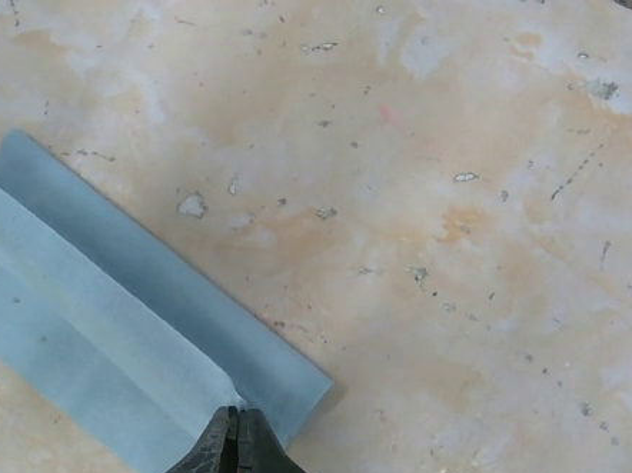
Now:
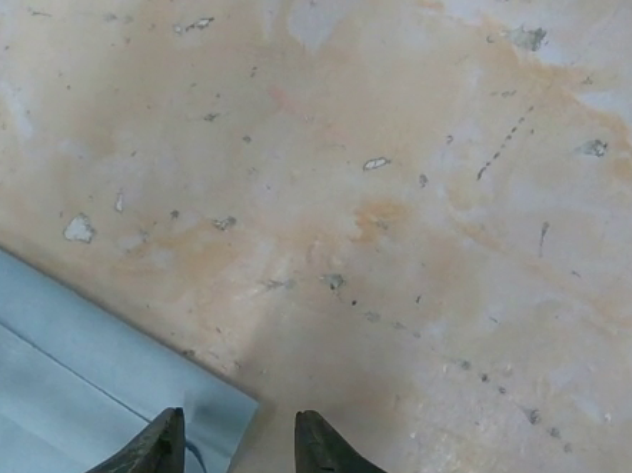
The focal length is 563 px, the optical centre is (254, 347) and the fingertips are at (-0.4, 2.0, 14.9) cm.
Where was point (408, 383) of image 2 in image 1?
[476, 370]
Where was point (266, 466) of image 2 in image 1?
[339, 434]
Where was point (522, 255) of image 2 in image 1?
[585, 267]
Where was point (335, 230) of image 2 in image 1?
[423, 230]
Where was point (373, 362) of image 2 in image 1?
[447, 348]
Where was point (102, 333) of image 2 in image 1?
[201, 300]
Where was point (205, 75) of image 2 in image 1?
[324, 88]
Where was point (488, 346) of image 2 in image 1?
[550, 343]
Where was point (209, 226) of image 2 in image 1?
[312, 215]
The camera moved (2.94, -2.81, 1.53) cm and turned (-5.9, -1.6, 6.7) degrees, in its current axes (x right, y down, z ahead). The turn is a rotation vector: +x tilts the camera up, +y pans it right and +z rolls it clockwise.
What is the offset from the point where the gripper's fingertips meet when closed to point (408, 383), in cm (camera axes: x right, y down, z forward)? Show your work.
Match in image 1: (476, 370)
Lens distortion: small
Without the rotation = (476, 370) rotated by (5.9, 1.6, -6.7) degrees = (493, 285)
Parallax in y = 285 − 383 = -98 px
Pixels from centre = 285 − 347 = -62 px
Depth = (focal length × move down − pixels from centre × move ahead) ÷ parallax = (563 × (-2.81) − (-62) × 1.53) ÷ (-98) = (-1582.03 − (-94.86)) ÷ (-98) = -1487.17 ÷ (-98) = 15.2 cm
Right of the camera = (x − centre x) × depth ÷ focal length = (408 − 254) × 15.2 ÷ 563 = 4.2 cm
Down from the camera = (y − centre y) × depth ÷ focal length = (383 − 347) × 15.2 ÷ 563 = 1.0 cm
Offset = (right, down, depth) − fingertips = (4.2, 1.0, 15.2) − (-0.4, 2.0, 14.9) = (4.6, -1.0, 0.3) cm
Is that point where the fingertips would close? maybe
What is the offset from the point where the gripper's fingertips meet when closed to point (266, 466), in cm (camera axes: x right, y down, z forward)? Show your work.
Match in image 1: (339, 434)
Lens distortion: small
Without the rotation = (339, 434) rotated by (5.9, 1.6, -6.7) degrees = (360, 364)
Parallax in y = 364 − 466 = -102 px
Pixels from centre = 364 − 347 = 17 px
Depth = (focal length × move down − pixels from centre × move ahead) ÷ parallax = (563 × (-2.81) − 17 × 1.53) ÷ (-102) = (-1582.03 − 26.01) ÷ (-102) = -1608.04 ÷ (-102) = 15.8 cm
Right of the camera = (x − centre x) × depth ÷ focal length = (266 − 254) × 15.8 ÷ 563 = 0.3 cm
Down from the camera = (y − centre y) × depth ÷ focal length = (466 − 347) × 15.8 ÷ 563 = 3.3 cm
Offset = (right, down, depth) − fingertips = (0.3, 3.3, 15.8) − (-0.4, 2.0, 14.9) = (0.7, 1.3, 0.9) cm
Is that point where the fingertips would close? maybe
